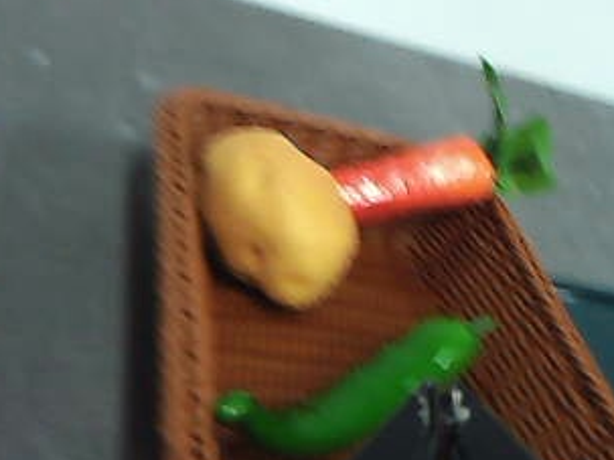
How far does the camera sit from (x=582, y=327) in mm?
530

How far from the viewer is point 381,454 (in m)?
0.105

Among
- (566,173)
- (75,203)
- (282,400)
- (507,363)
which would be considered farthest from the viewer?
(566,173)

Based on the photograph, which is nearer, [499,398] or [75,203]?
[499,398]

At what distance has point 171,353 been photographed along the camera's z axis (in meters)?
0.328

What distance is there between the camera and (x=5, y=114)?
1.727ft

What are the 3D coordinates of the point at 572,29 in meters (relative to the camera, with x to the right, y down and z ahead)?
(0.249, -0.190, 0.844)

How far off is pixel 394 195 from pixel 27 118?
8.02 inches

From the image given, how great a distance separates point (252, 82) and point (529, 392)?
340mm

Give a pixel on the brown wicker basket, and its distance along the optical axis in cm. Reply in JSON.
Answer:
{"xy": [533, 351], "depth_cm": 42.7}

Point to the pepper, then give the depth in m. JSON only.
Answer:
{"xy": [349, 394], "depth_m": 0.375}

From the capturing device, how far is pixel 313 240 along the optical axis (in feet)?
1.384

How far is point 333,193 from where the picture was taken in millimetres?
441

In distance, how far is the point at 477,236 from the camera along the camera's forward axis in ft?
1.646

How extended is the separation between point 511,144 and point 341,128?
9.9cm

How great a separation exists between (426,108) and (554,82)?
20.4cm

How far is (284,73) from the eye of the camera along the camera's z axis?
2.276 ft

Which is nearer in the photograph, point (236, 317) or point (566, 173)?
point (236, 317)

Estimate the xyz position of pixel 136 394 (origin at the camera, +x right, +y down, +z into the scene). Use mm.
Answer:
(-68, 67, 390)
